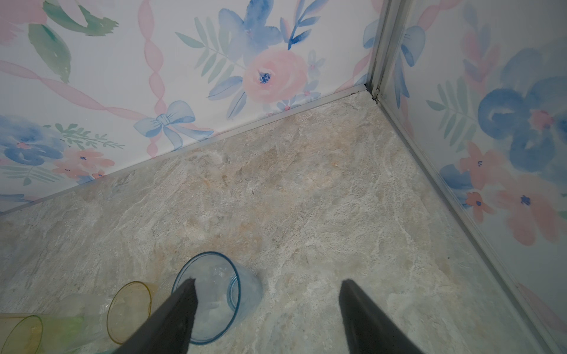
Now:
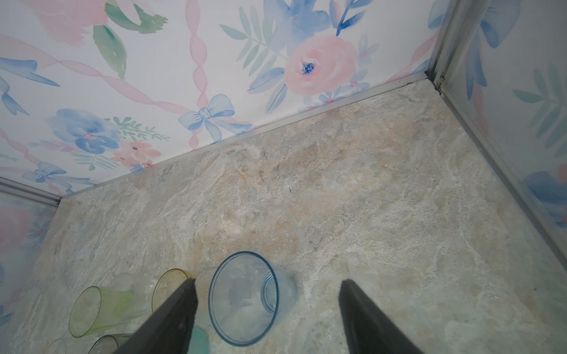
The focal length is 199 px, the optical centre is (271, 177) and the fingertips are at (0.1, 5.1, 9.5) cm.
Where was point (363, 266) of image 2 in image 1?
[320, 256]
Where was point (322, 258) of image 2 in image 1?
[284, 254]
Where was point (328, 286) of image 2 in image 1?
[290, 279]
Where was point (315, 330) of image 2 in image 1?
[280, 323]
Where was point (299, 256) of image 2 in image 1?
[263, 254]
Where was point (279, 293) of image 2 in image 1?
[242, 286]
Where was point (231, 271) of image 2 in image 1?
[194, 274]
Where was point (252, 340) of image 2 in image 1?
[215, 337]
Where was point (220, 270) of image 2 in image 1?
[181, 274]
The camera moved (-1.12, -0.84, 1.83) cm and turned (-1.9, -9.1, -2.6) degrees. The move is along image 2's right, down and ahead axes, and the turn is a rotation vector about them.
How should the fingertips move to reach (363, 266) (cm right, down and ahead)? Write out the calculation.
Same point in image 1: (320, 256)
Lens distortion: small
With the camera's turn undone = (320, 256) rotated by (1.9, 9.1, 2.6) degrees = (351, 255)
Shift in x = 351 - 363 = -12 px
Pixels from centre = 351 - 271 = 80 px
Depth = (focal length · move right - pixels from centre · move ahead) / shift = (199 · (-1.12) - 80 · 1.83) / (-12) = (-222.88 - 146.4) / (-12) = -369.28 / (-12) = 30.8 cm
Right of the camera ≈ 14.3 cm
Down from the camera ≈ 13.0 cm
Offset = (right, down, depth) - fingertips = (14.3, 13.0, 30.8) - (0.1, 5.1, 9.5) = (14.2, 7.9, 21.3) cm
Between the fingers? no
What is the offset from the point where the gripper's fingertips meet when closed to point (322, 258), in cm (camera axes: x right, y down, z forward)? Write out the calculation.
Same point in image 1: (284, 254)
Lens distortion: small
With the camera's turn undone = (284, 254) rotated by (1.9, 9.1, 2.6) degrees = (313, 249)
Shift in x = 313 - 322 = -9 px, too small to triangulate
Depth ≈ 33.4 cm
Right of the camera ≈ 8.6 cm
Down from the camera ≈ 12.8 cm
Offset = (right, down, depth) - fingertips = (8.6, 12.8, 33.4) - (0.1, 5.1, 9.5) = (8.5, 7.7, 23.9) cm
Between the fingers? no
